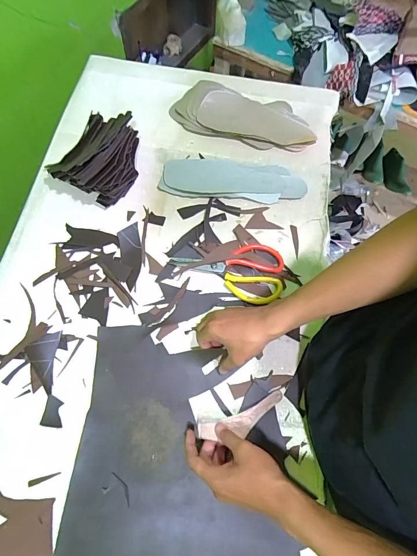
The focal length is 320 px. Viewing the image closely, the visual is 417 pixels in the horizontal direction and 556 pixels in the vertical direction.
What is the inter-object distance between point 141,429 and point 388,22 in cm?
124.6

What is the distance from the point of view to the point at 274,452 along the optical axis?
49.6 centimetres

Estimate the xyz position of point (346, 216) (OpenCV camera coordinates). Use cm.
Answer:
(61.8, -27.6, 145.3)

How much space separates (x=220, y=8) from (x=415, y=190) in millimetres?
939

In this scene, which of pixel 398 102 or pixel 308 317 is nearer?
pixel 308 317

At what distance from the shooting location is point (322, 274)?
0.418 meters

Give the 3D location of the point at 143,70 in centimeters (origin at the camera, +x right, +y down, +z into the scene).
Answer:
(-15.5, -49.3, 77.1)

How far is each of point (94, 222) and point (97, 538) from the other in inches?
19.93

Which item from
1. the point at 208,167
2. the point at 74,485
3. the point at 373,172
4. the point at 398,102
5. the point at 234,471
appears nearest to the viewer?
the point at 234,471

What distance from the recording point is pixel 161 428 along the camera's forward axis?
499 millimetres

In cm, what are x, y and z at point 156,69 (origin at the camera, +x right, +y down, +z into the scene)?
(-12.4, -49.8, 77.4)

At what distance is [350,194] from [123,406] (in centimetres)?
139.4

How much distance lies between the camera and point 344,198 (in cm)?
149.3

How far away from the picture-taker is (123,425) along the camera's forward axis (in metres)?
0.501

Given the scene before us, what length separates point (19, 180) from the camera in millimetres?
1040

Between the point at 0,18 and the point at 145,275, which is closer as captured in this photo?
the point at 145,275

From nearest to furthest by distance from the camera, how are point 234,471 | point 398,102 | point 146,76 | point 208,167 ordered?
point 234,471 < point 208,167 < point 146,76 < point 398,102

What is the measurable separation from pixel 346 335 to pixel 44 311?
48.2 cm

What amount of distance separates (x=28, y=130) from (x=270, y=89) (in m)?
0.741

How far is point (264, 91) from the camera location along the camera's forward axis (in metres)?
0.755

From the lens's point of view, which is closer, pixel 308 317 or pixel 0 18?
pixel 308 317

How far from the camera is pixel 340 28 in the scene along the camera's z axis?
97.2 centimetres

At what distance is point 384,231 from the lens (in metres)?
0.377
